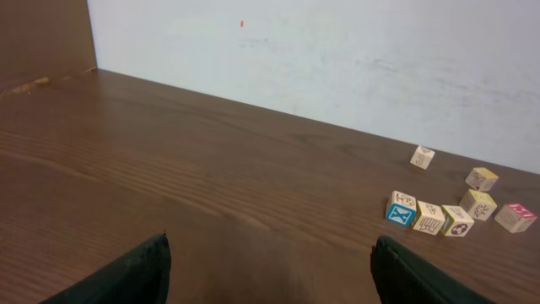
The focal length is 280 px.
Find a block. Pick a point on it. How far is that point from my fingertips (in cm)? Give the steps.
Where the fingertips would meet: at (269, 249), depth ≈ 9.5 cm
Block: at (515, 218), depth ≈ 38.9 cm
Ahead = object depth - fingertip depth = 38.9 - 9.5 = 29.4 cm
Right of the fingertips ≈ 35.0 cm
Down from the fingertips ≈ 6.0 cm
Total distance = √(ahead² + right² + down²) = √(29.4² + 35.0² + 6.0²) = 46.1 cm
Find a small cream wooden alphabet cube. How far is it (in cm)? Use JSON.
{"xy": [481, 180], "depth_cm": 46.7}
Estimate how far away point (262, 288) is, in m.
0.261
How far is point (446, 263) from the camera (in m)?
0.325
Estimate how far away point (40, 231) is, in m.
0.273
